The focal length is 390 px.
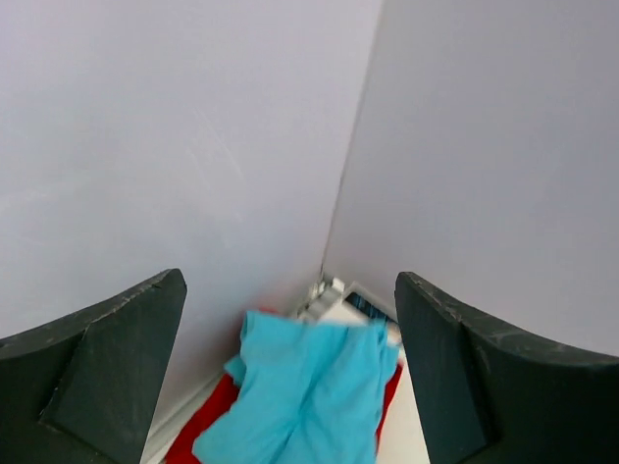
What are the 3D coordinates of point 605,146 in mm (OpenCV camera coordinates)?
(215, -62, 282)

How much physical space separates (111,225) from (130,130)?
5.9cm

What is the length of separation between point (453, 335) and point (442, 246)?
1.170 feet

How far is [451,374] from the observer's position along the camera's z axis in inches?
3.70

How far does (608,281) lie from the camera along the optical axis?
1.103 feet

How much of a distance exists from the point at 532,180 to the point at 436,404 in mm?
286

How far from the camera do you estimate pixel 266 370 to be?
41.0cm

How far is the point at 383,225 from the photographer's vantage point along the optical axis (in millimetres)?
468

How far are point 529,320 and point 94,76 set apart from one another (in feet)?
1.459

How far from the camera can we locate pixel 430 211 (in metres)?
0.413

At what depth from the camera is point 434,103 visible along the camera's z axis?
34.3 centimetres

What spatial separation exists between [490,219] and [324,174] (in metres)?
0.171

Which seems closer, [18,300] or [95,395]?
[95,395]

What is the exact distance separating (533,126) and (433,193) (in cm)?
11.5

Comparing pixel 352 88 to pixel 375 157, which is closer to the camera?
pixel 352 88

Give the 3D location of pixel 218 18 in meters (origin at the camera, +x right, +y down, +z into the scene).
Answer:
(-0.048, -0.113, 0.203)

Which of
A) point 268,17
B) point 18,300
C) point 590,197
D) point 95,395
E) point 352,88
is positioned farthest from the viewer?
point 352,88

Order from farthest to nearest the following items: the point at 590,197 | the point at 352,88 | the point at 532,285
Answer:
the point at 532,285 > the point at 352,88 > the point at 590,197

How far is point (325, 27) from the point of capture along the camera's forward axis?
11.00 inches

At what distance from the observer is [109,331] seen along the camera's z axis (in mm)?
93

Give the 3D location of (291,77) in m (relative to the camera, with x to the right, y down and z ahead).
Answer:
(-0.013, -0.113, 0.280)

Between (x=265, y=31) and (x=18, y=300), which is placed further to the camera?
(x=265, y=31)

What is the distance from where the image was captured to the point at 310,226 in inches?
17.89
